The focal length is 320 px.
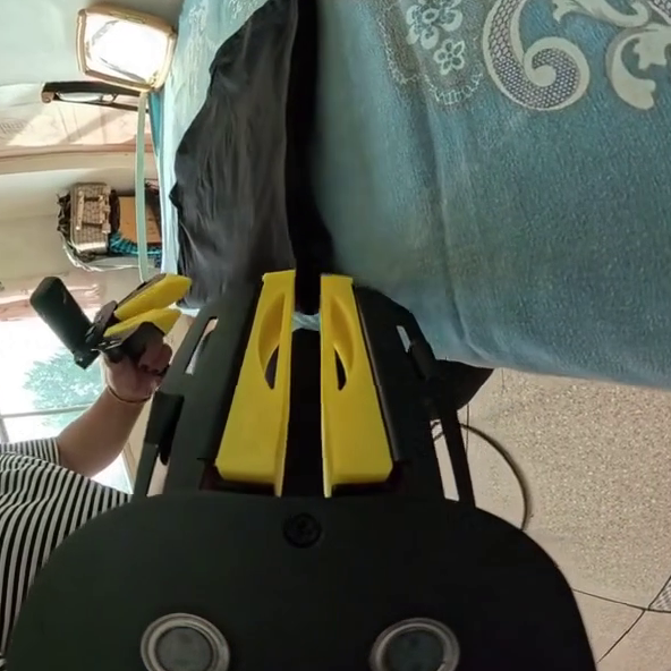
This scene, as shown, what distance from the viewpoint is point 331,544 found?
0.049 meters

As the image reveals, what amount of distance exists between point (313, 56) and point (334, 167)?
127 mm

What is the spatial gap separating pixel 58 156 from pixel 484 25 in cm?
320.2

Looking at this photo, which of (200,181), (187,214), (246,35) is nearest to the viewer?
(246,35)

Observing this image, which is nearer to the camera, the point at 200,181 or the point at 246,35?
the point at 246,35

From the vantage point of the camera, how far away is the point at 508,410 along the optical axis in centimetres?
81.9

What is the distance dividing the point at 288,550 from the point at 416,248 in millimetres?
162

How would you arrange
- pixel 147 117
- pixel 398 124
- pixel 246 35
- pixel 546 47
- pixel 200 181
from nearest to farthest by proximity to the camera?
pixel 546 47, pixel 398 124, pixel 246 35, pixel 200 181, pixel 147 117

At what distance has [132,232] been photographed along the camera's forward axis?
2603mm

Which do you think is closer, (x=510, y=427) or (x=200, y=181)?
(x=200, y=181)

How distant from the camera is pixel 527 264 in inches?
4.89

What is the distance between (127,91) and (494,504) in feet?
8.049

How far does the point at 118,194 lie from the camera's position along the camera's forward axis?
8.366 ft

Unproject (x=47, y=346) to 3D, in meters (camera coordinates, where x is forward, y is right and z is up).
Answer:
(2.998, -3.638, -0.299)

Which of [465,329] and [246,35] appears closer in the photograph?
[465,329]

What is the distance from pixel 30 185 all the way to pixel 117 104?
1.660 meters

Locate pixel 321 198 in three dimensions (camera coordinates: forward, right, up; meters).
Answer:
(0.247, -0.011, 0.113)

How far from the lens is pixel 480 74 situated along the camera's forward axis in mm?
118

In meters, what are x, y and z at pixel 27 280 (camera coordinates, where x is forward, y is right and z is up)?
(2.566, -3.605, 0.487)

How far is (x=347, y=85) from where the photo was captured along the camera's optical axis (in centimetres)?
19.6

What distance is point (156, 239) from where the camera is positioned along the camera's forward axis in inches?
110.77

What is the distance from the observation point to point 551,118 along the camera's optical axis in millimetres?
98

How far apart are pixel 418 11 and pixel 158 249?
338.2cm
